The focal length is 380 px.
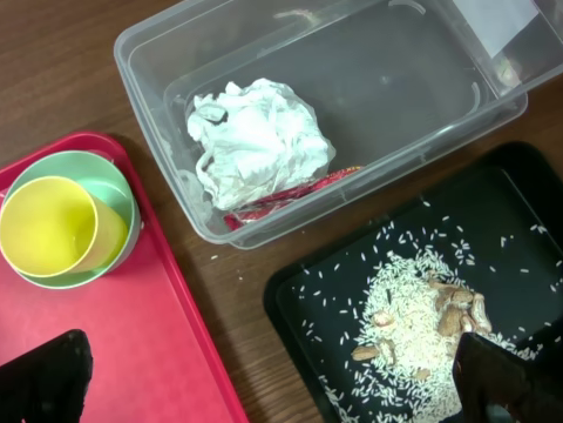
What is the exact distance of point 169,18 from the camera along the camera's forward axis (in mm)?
294

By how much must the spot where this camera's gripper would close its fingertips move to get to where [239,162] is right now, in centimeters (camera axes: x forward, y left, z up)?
(23.6, 3.4, 7.7)

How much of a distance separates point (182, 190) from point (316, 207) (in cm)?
12.9

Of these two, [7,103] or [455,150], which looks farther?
[7,103]

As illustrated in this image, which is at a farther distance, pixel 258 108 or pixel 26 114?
pixel 26 114

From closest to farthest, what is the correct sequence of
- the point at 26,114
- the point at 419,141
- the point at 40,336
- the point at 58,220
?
the point at 419,141, the point at 58,220, the point at 40,336, the point at 26,114

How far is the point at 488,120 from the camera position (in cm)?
36.4

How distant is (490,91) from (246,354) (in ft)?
1.117

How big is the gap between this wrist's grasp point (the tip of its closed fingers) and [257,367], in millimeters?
265

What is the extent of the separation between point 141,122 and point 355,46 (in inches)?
9.24

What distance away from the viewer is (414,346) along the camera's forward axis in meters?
0.332

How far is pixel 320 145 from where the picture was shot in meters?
0.327

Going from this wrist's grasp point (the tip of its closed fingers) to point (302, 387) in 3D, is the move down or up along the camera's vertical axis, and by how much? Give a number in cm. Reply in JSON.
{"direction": "down", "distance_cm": 12.0}

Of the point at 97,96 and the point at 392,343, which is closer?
the point at 392,343

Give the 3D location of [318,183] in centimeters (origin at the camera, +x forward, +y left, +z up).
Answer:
(33.3, -3.2, 2.4)

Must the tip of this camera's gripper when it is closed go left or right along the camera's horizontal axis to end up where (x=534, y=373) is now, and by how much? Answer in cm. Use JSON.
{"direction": "right", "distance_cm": 5.0}

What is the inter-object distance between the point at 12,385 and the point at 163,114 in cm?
33.3

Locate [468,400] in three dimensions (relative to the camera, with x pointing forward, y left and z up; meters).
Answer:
(0.090, -0.044, -0.044)

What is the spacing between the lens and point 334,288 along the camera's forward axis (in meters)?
0.346

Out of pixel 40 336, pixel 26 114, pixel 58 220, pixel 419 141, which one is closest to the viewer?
pixel 419 141

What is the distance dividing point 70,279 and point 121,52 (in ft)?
0.600

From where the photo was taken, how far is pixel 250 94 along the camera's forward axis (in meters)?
0.354

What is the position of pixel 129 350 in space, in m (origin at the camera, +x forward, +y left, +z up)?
(0.340, 0.138, -0.126)

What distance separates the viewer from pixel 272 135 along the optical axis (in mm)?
332

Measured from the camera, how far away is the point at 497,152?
0.338 meters

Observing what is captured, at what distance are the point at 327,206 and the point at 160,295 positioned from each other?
0.175 m

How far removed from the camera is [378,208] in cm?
36.1
